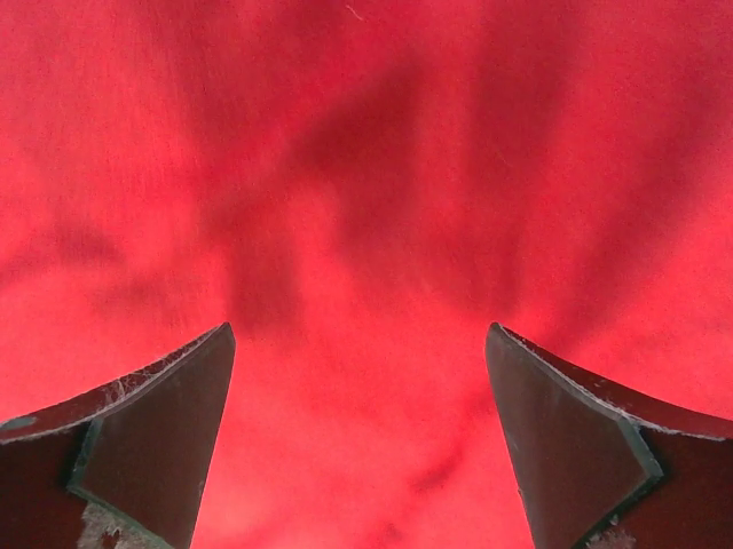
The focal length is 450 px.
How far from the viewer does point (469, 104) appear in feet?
0.41

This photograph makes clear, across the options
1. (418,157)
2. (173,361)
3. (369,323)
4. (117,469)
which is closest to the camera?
(117,469)

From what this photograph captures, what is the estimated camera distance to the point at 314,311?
0.512ft

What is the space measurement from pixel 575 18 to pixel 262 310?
12.7cm

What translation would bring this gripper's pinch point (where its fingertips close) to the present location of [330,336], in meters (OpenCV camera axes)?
(-0.010, 0.001, 0.013)

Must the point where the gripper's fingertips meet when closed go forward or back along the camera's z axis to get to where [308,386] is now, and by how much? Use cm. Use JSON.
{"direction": "forward", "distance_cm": 2.3}

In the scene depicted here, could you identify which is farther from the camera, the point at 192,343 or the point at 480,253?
the point at 480,253

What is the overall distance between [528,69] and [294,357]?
120 millimetres

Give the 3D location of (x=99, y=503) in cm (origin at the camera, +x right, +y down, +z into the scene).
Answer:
(-4.4, 3.8, 7.4)

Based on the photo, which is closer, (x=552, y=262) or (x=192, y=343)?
(x=192, y=343)

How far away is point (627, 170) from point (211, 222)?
0.424 ft

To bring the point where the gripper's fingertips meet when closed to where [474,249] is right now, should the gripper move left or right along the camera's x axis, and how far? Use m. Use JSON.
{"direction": "right", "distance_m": 0.038}

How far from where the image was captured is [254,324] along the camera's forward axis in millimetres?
158

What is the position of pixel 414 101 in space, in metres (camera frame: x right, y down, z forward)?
(0.014, -0.049, 0.125)

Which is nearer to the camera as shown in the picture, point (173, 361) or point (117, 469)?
point (117, 469)

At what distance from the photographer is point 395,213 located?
0.14 m

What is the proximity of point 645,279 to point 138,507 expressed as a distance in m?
0.17

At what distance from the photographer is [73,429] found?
69 millimetres

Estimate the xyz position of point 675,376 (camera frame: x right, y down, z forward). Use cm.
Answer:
(12.5, 4.1, 17.9)

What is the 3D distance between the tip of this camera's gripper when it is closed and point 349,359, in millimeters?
21

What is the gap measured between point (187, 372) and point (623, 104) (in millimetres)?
140

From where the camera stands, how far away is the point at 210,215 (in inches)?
5.42

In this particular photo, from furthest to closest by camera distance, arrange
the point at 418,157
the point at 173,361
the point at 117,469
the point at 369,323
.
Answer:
the point at 369,323 → the point at 418,157 → the point at 173,361 → the point at 117,469

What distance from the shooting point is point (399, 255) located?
5.79 inches

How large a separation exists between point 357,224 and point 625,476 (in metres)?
0.10

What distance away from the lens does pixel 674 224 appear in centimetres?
14.6

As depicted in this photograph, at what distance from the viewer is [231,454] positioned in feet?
0.62
